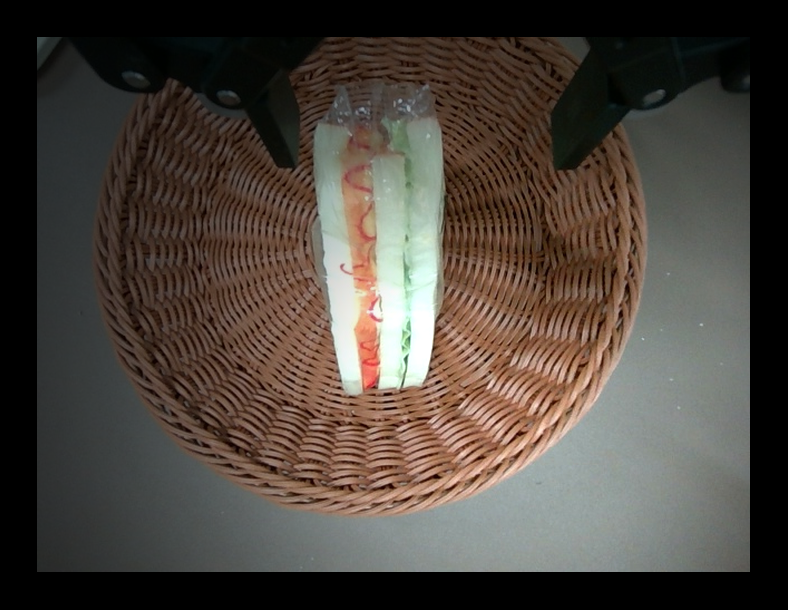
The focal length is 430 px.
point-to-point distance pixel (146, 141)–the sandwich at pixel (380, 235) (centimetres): 16
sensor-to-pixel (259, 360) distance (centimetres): 27
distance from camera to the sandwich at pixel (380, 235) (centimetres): 18
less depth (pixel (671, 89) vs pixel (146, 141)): pixel (671, 89)
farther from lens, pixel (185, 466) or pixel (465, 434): pixel (185, 466)
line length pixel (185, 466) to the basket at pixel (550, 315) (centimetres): 25
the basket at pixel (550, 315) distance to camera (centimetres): 25
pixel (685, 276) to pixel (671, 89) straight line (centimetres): 21
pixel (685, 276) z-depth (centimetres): 27
